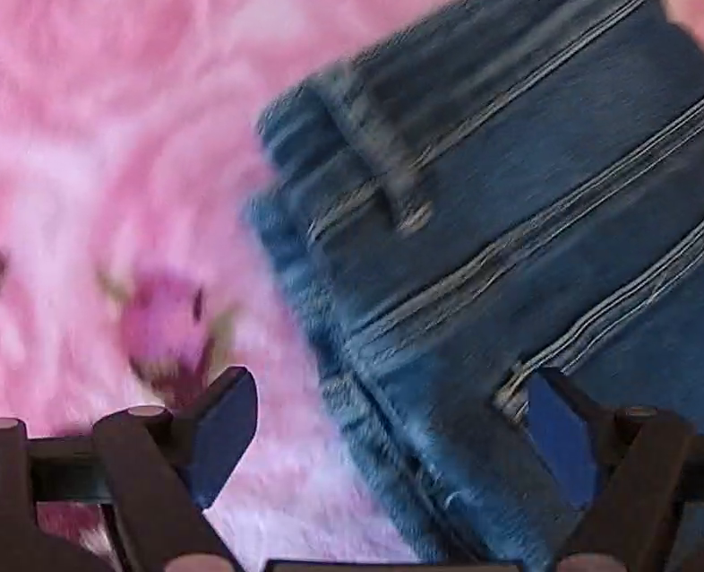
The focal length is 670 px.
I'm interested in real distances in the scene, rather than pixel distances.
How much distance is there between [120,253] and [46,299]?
1.22 inches

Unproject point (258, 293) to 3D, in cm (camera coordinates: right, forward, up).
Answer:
(-3.2, 22.8, -0.3)

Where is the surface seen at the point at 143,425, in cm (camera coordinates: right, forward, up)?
(-3.3, 10.2, -2.2)

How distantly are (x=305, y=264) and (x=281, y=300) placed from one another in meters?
0.017

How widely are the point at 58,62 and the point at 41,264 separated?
0.264 ft

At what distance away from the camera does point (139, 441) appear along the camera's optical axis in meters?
0.097

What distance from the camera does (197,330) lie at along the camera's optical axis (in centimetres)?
22.3

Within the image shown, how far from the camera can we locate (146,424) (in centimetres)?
10.6

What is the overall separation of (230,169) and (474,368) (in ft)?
0.354

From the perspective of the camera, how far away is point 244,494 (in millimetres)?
221

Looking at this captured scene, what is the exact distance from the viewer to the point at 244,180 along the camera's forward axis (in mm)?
235

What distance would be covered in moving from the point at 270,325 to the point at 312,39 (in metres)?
0.115

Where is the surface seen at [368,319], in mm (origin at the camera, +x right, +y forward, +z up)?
(5, 213, -11)

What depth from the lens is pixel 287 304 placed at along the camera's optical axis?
22.8 cm

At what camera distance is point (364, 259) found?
21.6 cm

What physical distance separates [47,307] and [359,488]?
12.3 cm

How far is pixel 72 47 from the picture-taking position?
23.9cm

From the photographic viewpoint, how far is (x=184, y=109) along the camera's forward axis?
0.239 m
